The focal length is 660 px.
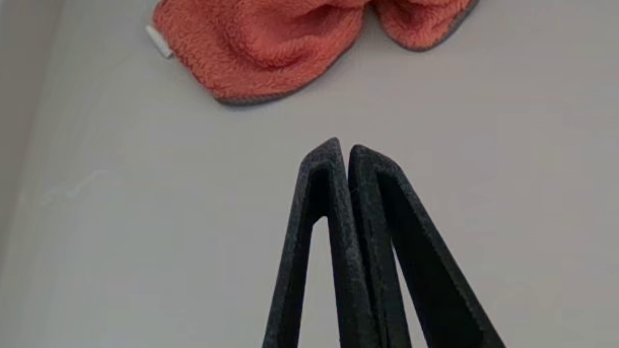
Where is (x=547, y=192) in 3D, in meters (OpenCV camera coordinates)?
(0.118, 0.009, 0.323)

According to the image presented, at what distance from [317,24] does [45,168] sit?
15.9 centimetres

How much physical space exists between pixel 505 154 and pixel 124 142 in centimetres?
19.6

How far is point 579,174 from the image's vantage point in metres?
0.329

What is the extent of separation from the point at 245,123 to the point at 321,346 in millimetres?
125

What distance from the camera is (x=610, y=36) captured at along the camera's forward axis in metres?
0.375

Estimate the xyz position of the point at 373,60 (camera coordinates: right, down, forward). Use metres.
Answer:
(0.036, -0.063, 0.363)

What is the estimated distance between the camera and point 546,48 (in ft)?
1.210

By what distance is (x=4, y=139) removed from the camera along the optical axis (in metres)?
0.309

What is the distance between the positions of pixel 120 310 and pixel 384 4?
0.217m

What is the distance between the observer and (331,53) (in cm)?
35.0

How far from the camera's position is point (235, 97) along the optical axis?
1.117 feet

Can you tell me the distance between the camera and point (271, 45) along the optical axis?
1.090 feet

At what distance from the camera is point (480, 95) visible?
0.352 meters

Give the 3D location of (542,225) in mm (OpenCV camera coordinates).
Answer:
(112, 25, 314)

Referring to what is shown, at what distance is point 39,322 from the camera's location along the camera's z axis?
0.289 meters

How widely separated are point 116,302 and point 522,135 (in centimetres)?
21.8

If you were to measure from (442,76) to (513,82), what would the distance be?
0.039 meters
